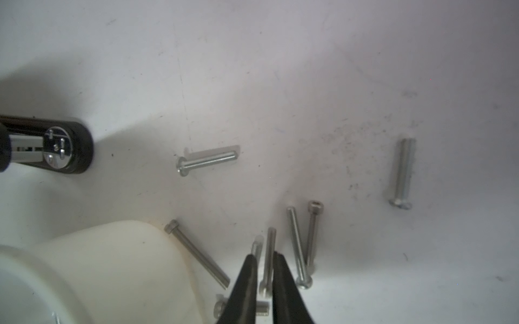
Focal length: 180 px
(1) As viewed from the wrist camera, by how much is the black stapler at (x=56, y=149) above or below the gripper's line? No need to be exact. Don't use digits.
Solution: up by four centimetres
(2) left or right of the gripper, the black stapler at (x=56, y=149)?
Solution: left
